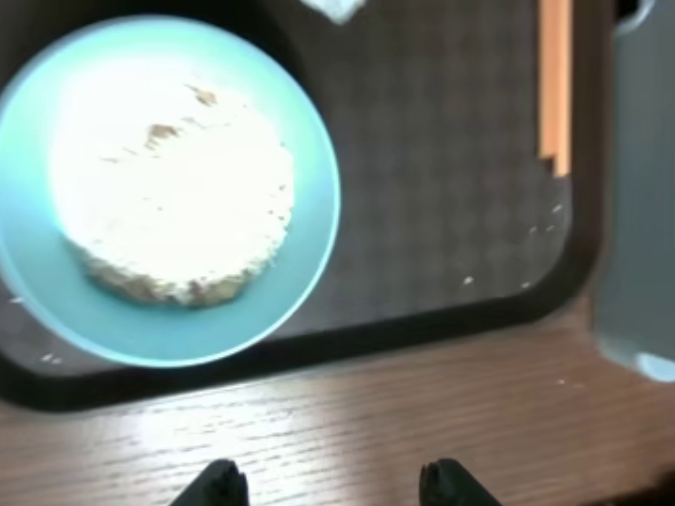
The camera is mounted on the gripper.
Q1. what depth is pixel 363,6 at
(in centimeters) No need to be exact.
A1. 26 cm.

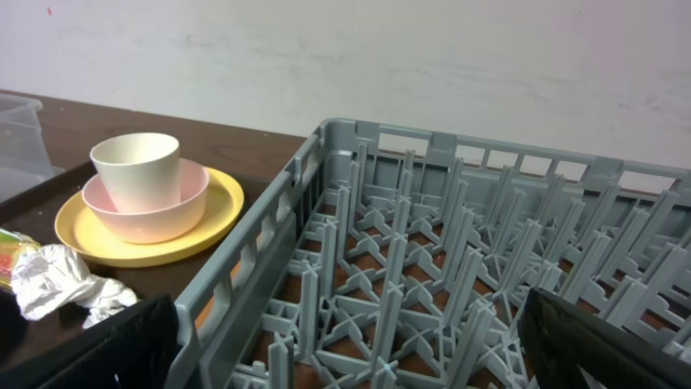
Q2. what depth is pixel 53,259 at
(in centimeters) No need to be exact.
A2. 27 cm.

